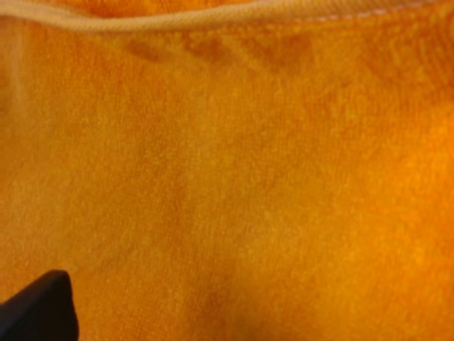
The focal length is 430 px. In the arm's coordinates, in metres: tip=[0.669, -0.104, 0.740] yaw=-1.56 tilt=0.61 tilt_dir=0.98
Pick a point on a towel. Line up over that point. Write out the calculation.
Towel: at (230, 167)
Going straight down, the gripper lands at: (262, 270)
Error right in the picture: about -0.012 m
Error up in the picture: about 0.031 m
Picture right, in the arm's axes = (cos(yaw), sin(yaw)) = (cos(-1.56), sin(-1.56)) = (0.011, -1.000)
Picture up, in the arm's axes = (-sin(yaw), cos(yaw)) = (1.000, 0.011)
Move = error right * picture right + error up * picture up = -0.012 * (0.011, -1.000) + 0.031 * (1.000, 0.011) = (0.031, 0.012) m
New position = tip + move = (0.669, -0.104) + (0.031, 0.012) = (0.700, -0.092) m
Length of the move = sqrt(0.031^2 + 0.012^2) = 0.033 m
Lined up before the move (within 0.02 m)? 0.033 >= 0.02, so no
